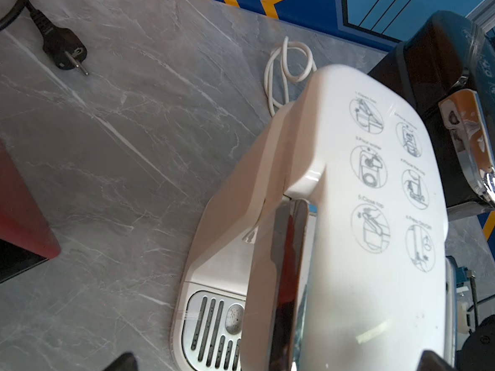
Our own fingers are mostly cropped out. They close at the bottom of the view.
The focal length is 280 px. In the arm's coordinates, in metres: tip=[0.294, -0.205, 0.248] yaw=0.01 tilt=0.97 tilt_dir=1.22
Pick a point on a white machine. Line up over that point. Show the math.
White machine: at (317, 247)
Going straight down, the gripper lands at: (270, 364)
Error right in the image ≈ 0.019 m
Error up in the image ≈ 0.041 m
Image right, in the arm's axes = (cos(yaw), sin(yaw)) = (cos(0.01), sin(0.01)) = (1.000, 0.010)
Image up, in the arm's axes = (-sin(yaw), cos(yaw)) = (-0.010, 1.000)
Move = error right × image right + error up × image up = 0.019 × (1.000, 0.010) + 0.041 × (-0.010, 1.000) = (0.019, 0.041) m
New position = tip + move = (0.294, -0.205) + (0.019, 0.041) = (0.313, -0.164) m
Length of the move = √(0.019² + 0.041²) = 0.045 m
Lined up already (within 0.02 m)? 0.045 ≥ 0.02, so no
